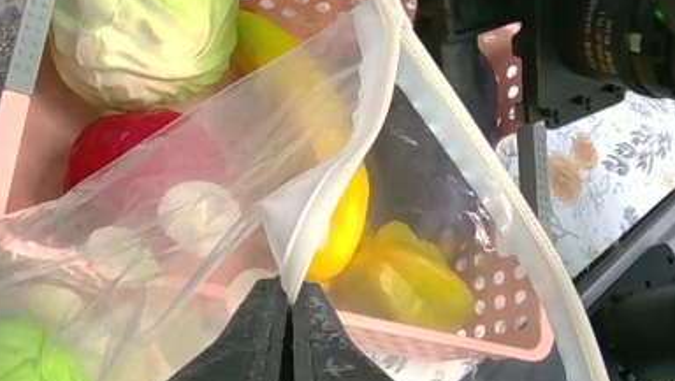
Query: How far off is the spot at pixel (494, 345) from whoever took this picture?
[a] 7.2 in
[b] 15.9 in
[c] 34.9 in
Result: b
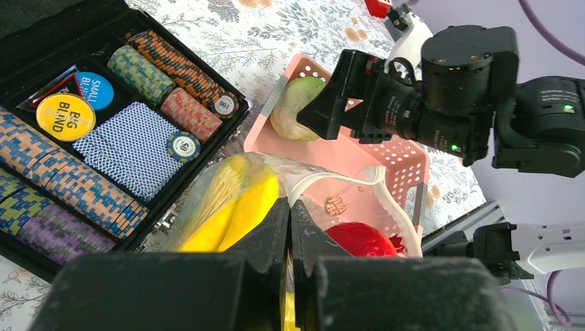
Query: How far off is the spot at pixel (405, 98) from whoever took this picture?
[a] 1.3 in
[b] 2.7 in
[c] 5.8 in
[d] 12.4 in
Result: d
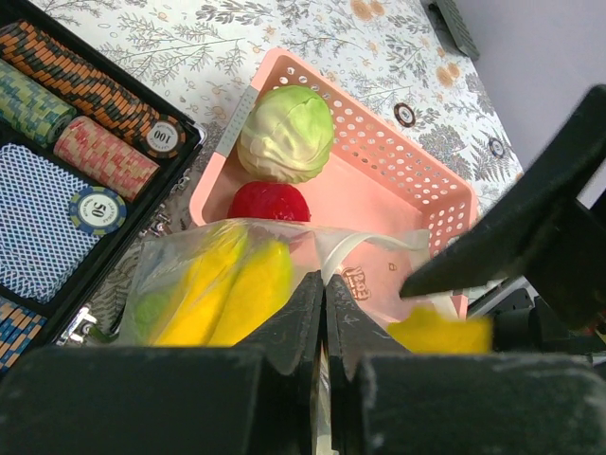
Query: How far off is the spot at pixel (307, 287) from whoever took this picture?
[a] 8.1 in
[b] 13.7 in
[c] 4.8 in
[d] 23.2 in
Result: c
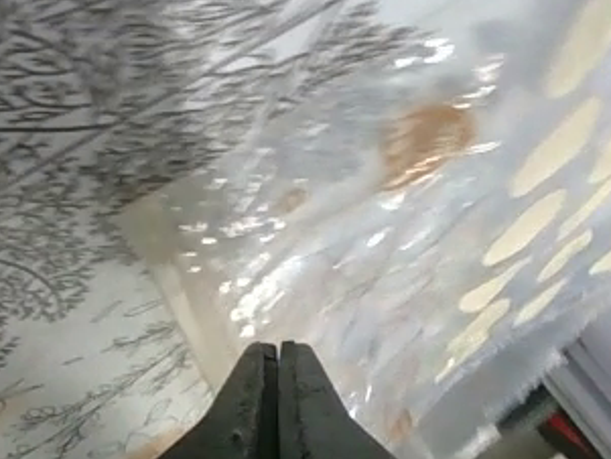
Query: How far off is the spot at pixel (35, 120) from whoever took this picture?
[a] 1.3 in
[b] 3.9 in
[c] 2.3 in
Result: b
